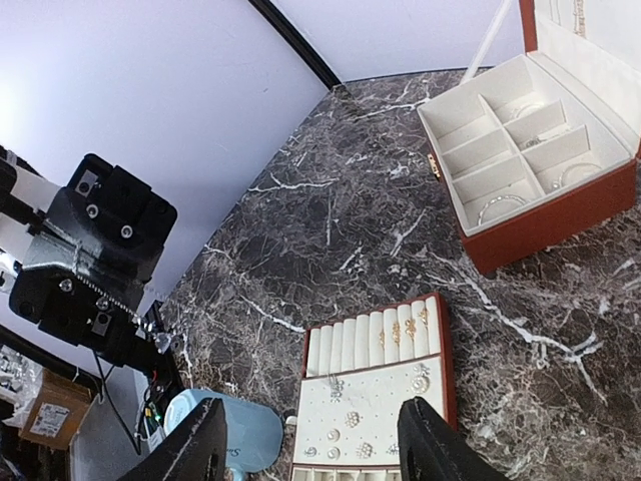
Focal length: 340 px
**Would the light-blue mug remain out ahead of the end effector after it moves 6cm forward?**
Yes.

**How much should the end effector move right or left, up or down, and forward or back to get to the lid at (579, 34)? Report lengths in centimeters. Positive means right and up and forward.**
(25.8, 17.3, 22.2)

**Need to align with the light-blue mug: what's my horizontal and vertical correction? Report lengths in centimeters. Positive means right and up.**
(-5.8, -21.8)

